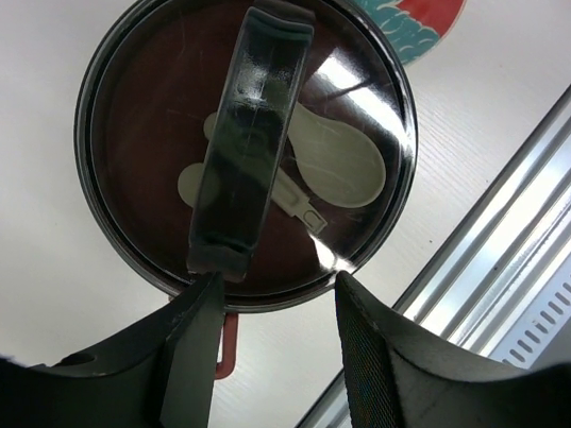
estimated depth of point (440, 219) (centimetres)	36.8
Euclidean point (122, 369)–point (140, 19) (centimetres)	14.7
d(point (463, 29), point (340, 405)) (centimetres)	34.5
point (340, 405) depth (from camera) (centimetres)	37.1
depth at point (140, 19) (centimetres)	16.5
